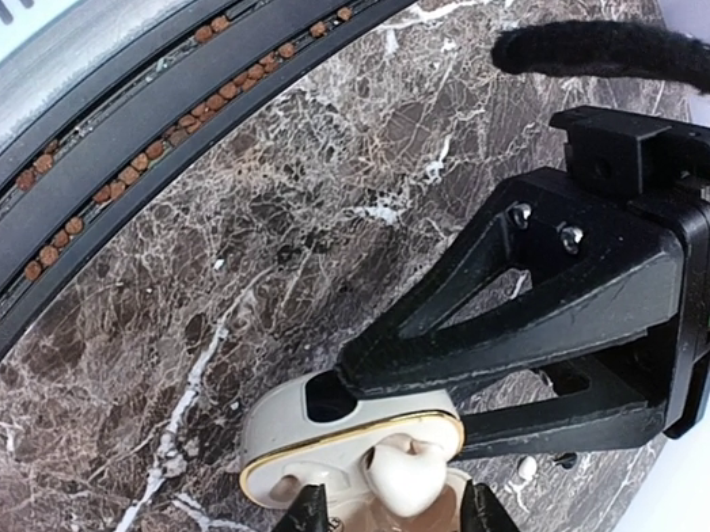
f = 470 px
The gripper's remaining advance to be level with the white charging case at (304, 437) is 0.8 cm.
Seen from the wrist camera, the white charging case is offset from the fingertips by 2.0 cm left.
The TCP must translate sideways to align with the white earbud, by 0.3 cm right.
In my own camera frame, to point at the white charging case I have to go up.
